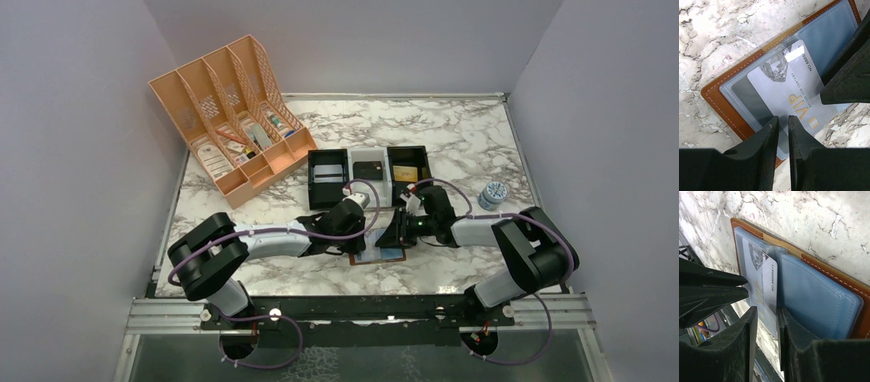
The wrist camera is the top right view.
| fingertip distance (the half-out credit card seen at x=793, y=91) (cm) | 2.5 |
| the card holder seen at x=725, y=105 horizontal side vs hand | left |
